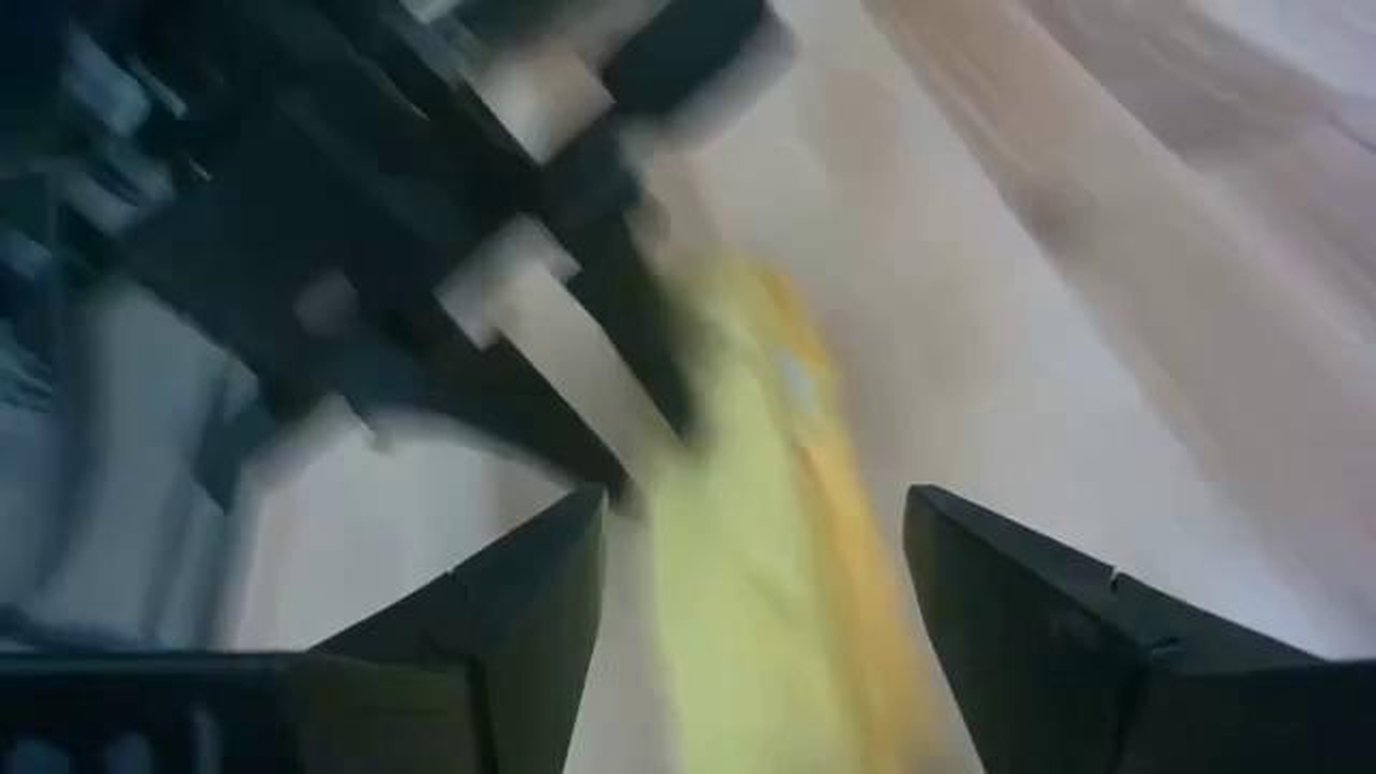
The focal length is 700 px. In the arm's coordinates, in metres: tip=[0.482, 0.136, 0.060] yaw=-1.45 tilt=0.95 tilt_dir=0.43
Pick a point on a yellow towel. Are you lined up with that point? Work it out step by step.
Yellow towel: pixel (785, 646)
Spot straight below the gripper: (850, 606)
Offset right in the image ~ -0.016 m
Offset up in the image ~ -0.008 m
Image right, in the arm's axes = (cos(yaw), sin(yaw)) = (cos(-1.45), sin(-1.45)) = (0.121, -0.993)
Image up, in the arm's axes = (-sin(yaw), cos(yaw)) = (0.993, 0.121)
Move = offset right * image right + offset up * image up = -0.016 * (0.121, -0.993) + (-0.008) * (0.993, 0.121) = (-0.010, 0.015) m
New position = tip + move = (0.482, 0.136) + (-0.010, 0.015) = (0.472, 0.151) m
Length of the move = sqrt((-0.010)**2 + 0.015**2) = 0.018 m
Lined up (within 0.02 m)? 0.018 < 0.02, so yes
